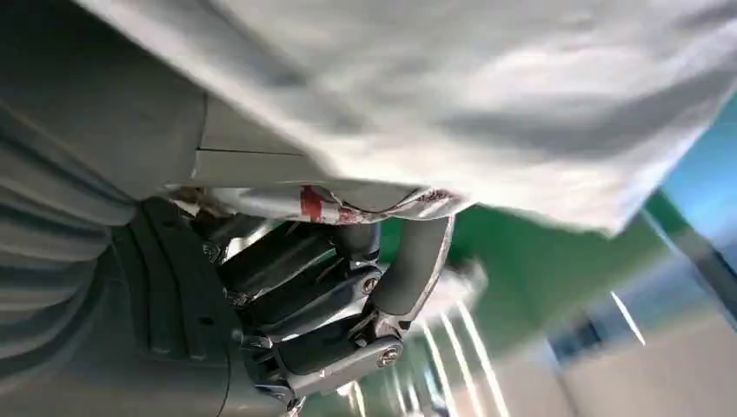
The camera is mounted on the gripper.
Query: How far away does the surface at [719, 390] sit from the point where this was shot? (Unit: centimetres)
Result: 215 centimetres.
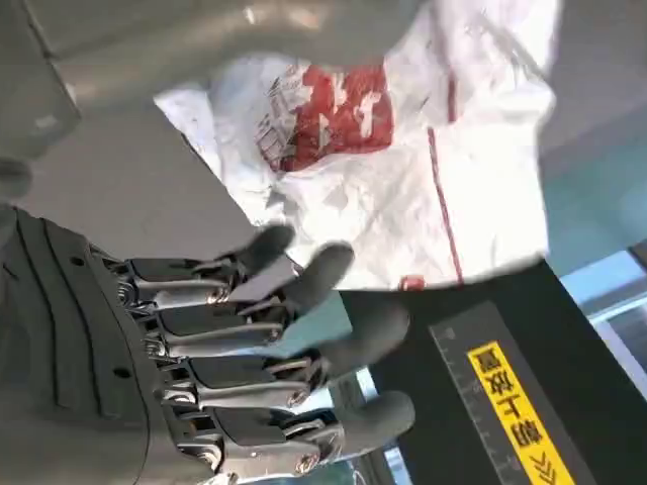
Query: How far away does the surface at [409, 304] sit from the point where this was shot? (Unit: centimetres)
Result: 36 centimetres.
